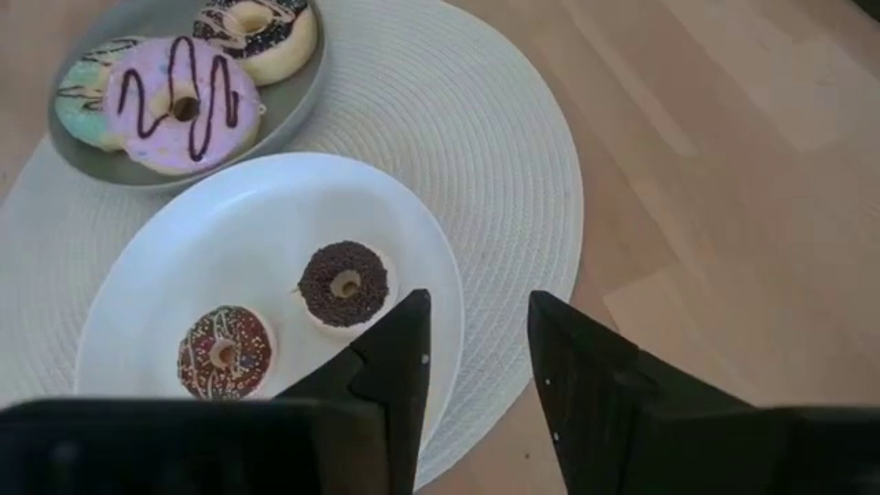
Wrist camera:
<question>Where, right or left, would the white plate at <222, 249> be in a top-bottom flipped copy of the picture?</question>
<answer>left</answer>
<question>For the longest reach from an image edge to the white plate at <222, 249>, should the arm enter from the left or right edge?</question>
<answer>right</answer>
